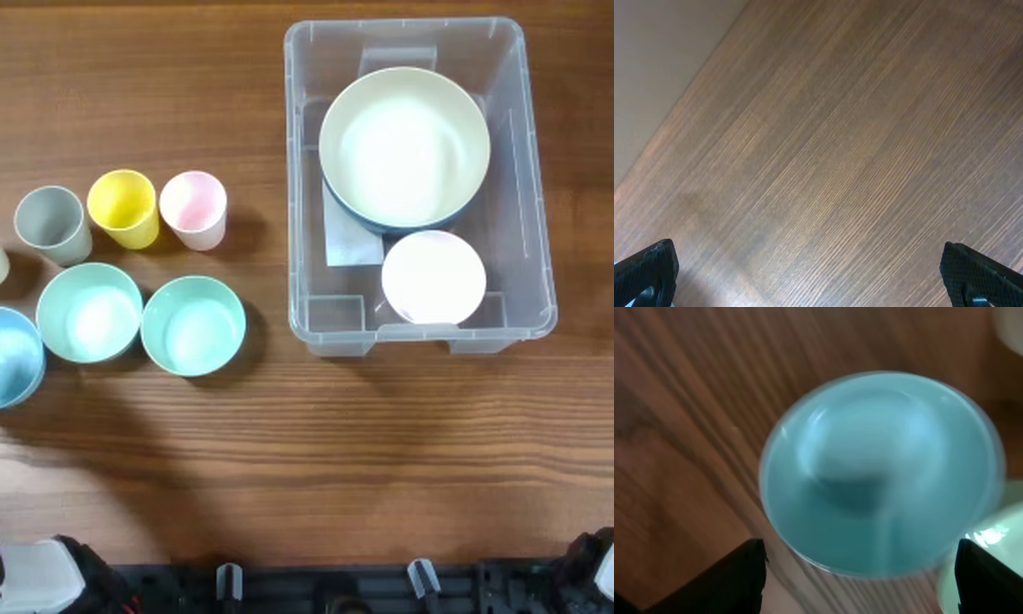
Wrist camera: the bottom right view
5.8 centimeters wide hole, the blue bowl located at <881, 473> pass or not No
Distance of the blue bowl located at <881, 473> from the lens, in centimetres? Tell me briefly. Estimated at 20.3 centimeters.
